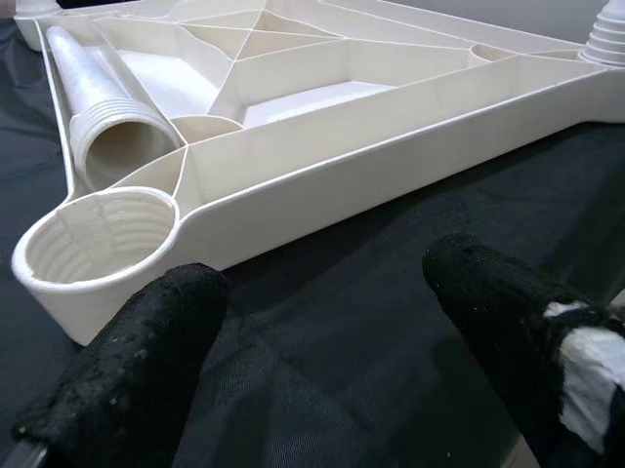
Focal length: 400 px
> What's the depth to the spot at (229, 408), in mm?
127 mm
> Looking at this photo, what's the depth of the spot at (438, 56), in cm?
28.9 cm
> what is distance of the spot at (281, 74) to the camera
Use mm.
315 mm
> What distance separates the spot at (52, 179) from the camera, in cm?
23.2 cm
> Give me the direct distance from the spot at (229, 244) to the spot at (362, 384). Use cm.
7.1 cm
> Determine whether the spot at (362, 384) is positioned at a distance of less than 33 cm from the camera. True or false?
True
